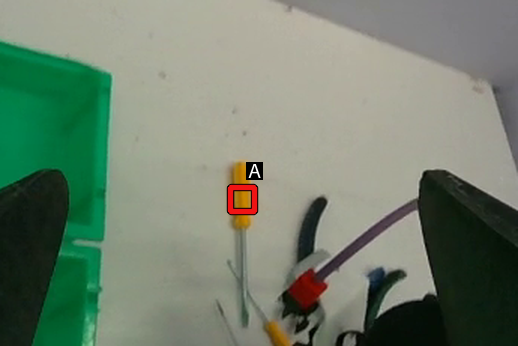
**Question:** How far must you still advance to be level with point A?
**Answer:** 220 millimeters from the fingertips.

